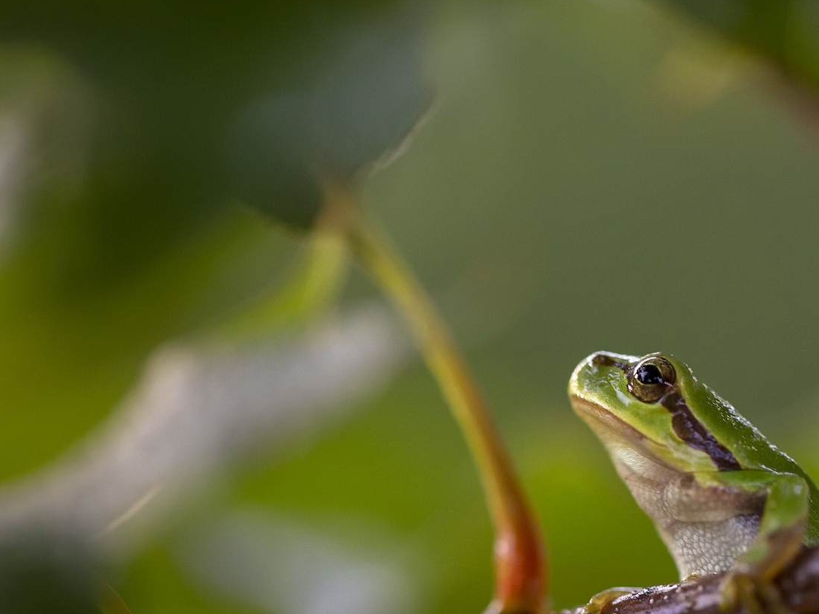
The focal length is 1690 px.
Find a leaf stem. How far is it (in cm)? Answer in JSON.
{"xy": [469, 418], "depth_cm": 12.1}
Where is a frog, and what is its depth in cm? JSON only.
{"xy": [732, 542], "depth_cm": 14.2}
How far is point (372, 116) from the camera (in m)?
0.13
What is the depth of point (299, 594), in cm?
18.7
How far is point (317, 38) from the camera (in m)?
0.14
